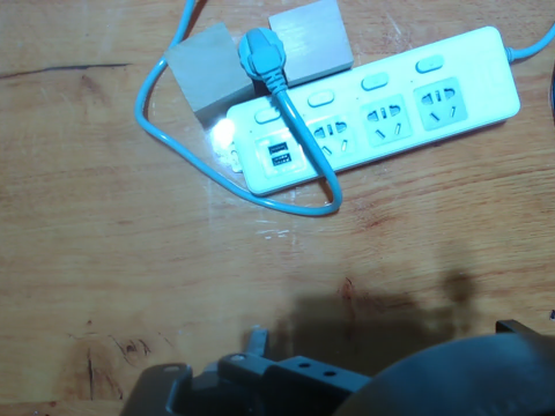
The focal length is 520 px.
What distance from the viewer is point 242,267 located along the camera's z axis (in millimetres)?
427

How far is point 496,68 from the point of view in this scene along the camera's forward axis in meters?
0.39

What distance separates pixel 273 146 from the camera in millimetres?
395

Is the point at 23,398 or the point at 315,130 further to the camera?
the point at 23,398

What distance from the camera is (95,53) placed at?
0.43 metres

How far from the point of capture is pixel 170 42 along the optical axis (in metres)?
0.42

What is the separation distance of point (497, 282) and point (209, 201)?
0.796 ft

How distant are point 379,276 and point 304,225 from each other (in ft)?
0.24

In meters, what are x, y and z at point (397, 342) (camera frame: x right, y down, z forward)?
(0.097, 0.110, 0.424)

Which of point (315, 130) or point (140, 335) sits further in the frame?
point (140, 335)

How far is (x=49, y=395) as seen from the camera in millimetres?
434

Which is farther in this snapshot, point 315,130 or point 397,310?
point 397,310

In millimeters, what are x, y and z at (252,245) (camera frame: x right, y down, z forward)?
(-20, 31, 427)

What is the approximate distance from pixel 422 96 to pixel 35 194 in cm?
31.6

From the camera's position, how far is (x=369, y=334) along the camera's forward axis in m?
0.42

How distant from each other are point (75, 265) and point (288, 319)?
0.588ft

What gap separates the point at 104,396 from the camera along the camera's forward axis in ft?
1.42

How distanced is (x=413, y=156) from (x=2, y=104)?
0.33 metres

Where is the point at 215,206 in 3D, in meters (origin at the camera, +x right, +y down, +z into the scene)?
(-0.050, -0.001, 0.427)

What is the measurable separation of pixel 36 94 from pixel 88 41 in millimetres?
60

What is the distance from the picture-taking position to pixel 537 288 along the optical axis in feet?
1.38
